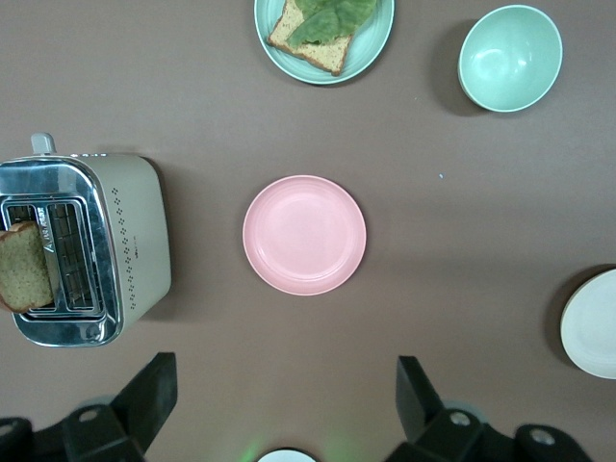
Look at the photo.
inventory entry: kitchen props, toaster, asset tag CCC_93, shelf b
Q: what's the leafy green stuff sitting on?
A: it's on a slice of bread, which is on a plate.
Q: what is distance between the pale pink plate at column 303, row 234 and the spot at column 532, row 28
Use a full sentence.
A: In the real scene, the pale pink plate at column 303, row 234 and the spot at column 532, row 28 are separated by 43.8 centimetres, point to point.
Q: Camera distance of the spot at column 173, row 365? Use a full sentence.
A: Along the camera's viewing axis, the spot at column 173, row 365 is 14.7 centimetres out.
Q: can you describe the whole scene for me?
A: a grey-brown tabletop is seen from above, with a shiny toaster on the left holding a slice of bread and a pink plate near the middle. at the top there's a turquoise plate of bread and greens plus a matching bowl, and a white round dish is cut off at the right edge. two dark gripper arms poke in from the bottom.
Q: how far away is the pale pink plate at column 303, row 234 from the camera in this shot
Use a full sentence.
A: The pale pink plate at column 303, row 234 lies at roughly 62.0 centimetres from the camera.
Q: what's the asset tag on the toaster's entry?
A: CCC_93
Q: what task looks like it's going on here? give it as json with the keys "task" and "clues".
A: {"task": "making a sandwich", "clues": ["bread in a toaster", "bread topped with leafy greens on a plate"]}
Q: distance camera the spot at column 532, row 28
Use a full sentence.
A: The spot at column 532, row 28 appears at a camera distance of 50.6 centimetres.
